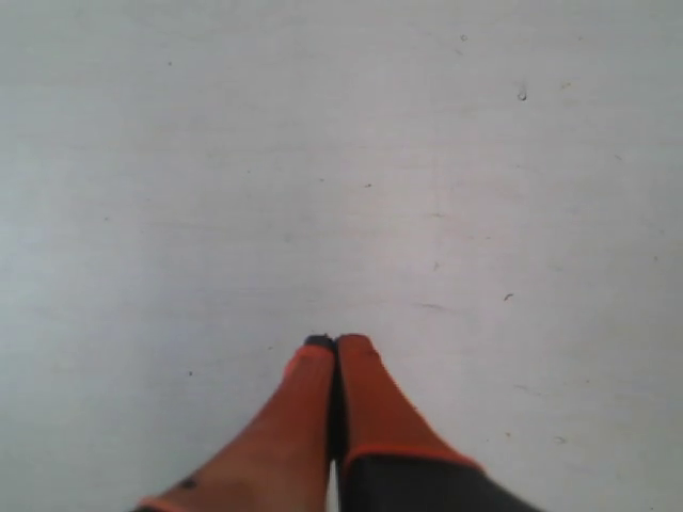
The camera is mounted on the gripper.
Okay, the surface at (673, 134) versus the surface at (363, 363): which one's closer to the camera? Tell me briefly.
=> The surface at (363, 363) is closer to the camera.
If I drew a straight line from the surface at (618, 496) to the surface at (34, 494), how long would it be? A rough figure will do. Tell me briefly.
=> The distance is about 27 cm.
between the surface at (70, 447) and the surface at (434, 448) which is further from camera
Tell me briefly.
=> The surface at (70, 447), by depth.
